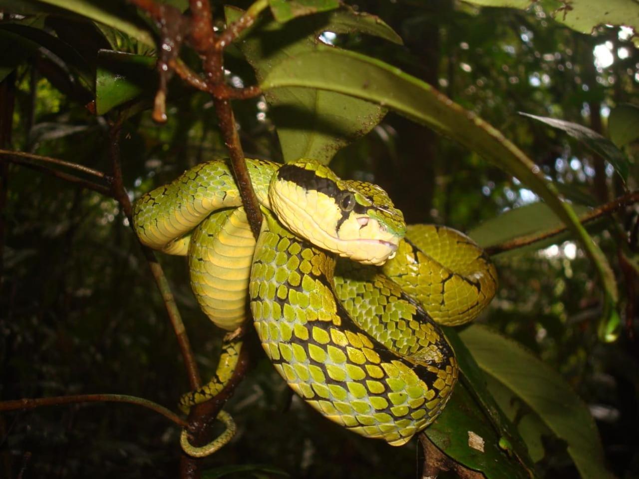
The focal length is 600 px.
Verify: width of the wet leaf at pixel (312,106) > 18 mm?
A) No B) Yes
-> B
